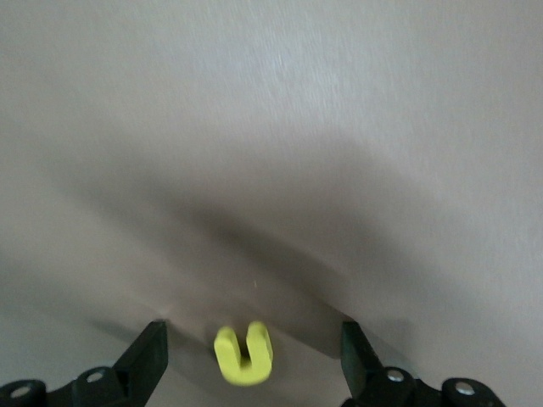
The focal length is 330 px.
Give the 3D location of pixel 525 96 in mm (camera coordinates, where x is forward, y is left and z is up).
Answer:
(122, -94, 42)

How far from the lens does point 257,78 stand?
12.5cm

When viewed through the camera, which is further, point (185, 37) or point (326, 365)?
point (326, 365)

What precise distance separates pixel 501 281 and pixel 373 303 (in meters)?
0.05

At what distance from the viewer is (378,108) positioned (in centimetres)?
12.6

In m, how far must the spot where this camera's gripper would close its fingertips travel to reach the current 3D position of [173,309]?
0.04

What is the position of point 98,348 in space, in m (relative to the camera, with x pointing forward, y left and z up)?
(0.155, 0.083, -0.067)

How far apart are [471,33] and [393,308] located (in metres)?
0.11

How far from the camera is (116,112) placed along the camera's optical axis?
0.13 metres

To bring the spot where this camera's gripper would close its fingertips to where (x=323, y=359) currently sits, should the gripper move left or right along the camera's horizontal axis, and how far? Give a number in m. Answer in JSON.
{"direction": "right", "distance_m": 0.033}

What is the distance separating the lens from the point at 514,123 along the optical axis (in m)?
0.12

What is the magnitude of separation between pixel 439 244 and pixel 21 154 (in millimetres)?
178

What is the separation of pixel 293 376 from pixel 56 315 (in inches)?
4.51

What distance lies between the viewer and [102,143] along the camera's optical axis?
134 mm

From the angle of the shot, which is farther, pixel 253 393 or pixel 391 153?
pixel 253 393

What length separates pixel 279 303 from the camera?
0.476ft

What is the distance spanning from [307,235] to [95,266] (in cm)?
9.5

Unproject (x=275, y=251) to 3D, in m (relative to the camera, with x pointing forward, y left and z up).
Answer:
(0.140, 0.000, -0.019)

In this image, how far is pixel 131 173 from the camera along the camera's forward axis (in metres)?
0.14

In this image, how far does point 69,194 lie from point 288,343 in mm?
116

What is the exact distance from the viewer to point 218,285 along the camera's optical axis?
0.14m

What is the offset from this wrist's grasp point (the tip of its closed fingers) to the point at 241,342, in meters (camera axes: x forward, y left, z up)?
(-0.014, 0.005, 0.000)

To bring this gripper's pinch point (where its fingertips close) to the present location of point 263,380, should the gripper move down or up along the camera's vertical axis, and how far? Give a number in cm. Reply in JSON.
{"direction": "down", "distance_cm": 1.9}

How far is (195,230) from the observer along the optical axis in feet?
0.46

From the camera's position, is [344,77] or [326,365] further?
[326,365]
